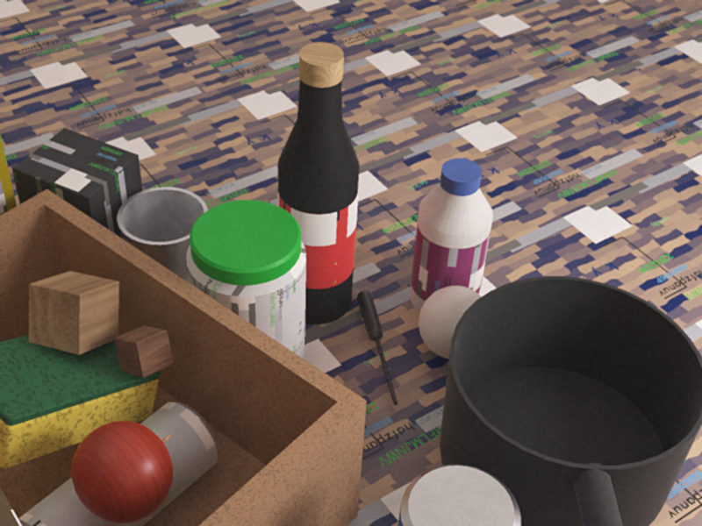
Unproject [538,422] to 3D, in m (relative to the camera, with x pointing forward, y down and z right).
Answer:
(0.767, 0.118, 0.138)

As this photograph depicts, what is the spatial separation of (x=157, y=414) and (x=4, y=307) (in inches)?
6.19

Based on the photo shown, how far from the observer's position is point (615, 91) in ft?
3.64

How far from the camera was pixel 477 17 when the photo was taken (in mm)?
1214

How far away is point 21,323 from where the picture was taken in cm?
78.8

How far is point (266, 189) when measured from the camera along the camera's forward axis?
96.2cm

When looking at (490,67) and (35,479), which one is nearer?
(35,479)

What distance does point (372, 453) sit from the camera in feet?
2.44

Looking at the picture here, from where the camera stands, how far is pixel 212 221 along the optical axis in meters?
0.71

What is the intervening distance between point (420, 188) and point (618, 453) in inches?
13.01

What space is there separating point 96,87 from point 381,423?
1.693ft

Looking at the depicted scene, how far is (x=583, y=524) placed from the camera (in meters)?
0.60

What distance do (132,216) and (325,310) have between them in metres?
0.17

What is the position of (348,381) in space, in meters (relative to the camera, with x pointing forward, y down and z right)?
(0.794, 0.090, -0.002)

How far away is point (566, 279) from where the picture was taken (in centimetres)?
74.9

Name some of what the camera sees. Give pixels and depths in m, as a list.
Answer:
- block (73, 312): 0.666 m
- pot (572, 400): 0.785 m

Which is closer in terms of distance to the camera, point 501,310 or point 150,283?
point 150,283

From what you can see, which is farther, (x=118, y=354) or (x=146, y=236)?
(x=146, y=236)
